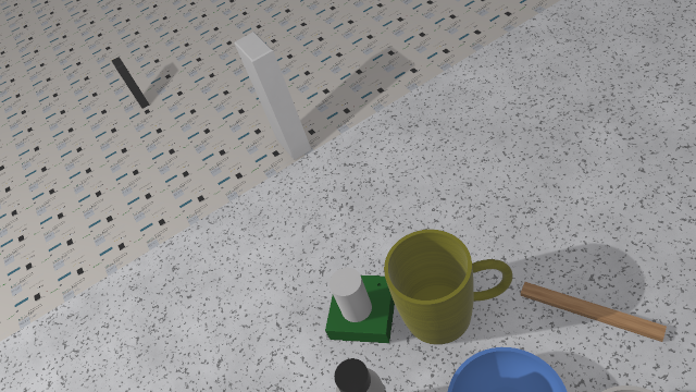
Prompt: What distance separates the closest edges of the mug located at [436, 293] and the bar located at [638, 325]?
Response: Around 1.1 inches.

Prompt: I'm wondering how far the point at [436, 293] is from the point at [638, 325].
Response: Around 8.0 inches.

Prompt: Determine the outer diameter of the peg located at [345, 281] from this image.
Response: Around 1.3 inches.

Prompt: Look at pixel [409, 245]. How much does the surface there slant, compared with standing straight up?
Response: Around 1 deg.

